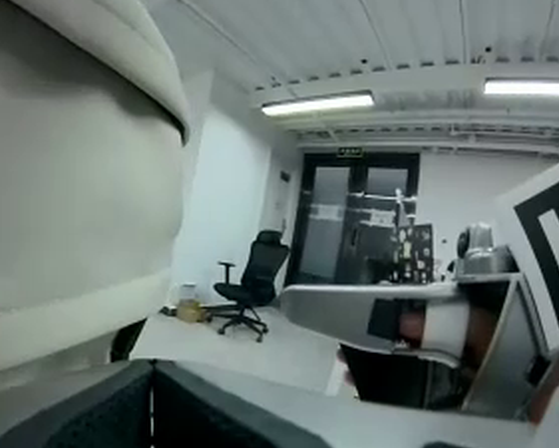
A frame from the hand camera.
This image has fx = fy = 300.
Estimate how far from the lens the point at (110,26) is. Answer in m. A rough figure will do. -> About 0.10 metres.
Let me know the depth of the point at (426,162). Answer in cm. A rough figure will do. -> Approximately 448 centimetres.
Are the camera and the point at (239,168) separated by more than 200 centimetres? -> Yes
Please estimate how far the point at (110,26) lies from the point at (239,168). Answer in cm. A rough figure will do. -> I'd say 366 centimetres.
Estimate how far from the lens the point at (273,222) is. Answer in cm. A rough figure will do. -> About 449 centimetres from the camera.
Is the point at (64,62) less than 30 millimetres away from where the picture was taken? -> No
